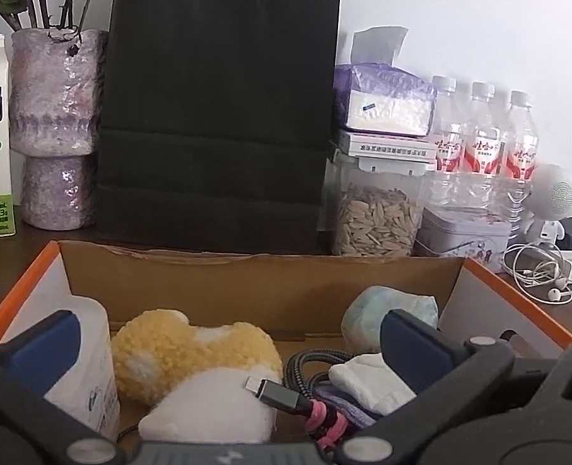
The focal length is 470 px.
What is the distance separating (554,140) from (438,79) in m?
0.235

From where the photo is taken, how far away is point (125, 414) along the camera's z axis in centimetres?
24.8

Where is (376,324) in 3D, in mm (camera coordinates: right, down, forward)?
(61, 62, 310)

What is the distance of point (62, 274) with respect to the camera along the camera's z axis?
0.306 metres

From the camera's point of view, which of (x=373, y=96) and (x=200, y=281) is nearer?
(x=200, y=281)

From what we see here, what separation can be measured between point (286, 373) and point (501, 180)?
1.567ft

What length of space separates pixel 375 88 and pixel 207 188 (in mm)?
210

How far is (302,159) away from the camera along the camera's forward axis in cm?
50.1

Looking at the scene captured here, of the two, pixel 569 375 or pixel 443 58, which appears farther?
pixel 443 58

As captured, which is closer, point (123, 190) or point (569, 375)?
point (569, 375)

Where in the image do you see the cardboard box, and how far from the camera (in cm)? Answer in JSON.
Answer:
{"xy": [265, 266], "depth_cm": 34.1}

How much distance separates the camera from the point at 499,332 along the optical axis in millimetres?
316

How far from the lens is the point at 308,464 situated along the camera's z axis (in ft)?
0.195

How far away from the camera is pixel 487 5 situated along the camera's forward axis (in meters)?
0.567

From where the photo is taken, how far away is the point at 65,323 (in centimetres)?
11.9

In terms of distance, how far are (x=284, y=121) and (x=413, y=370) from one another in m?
0.401

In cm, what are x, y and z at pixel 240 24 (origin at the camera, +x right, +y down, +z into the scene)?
(-4.5, -22.0, 46.4)

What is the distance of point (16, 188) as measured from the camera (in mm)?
523
